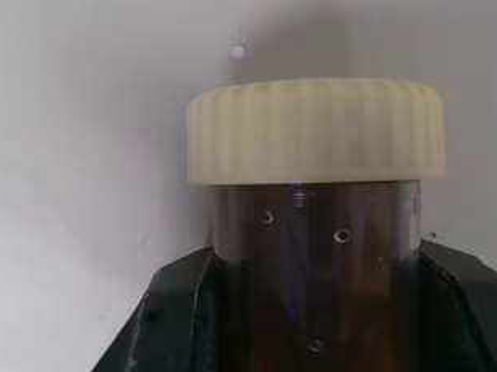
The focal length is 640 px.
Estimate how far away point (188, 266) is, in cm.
8.5
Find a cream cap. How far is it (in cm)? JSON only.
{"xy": [316, 130], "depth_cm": 7.6}
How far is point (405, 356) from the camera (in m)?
0.081
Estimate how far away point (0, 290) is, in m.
0.104
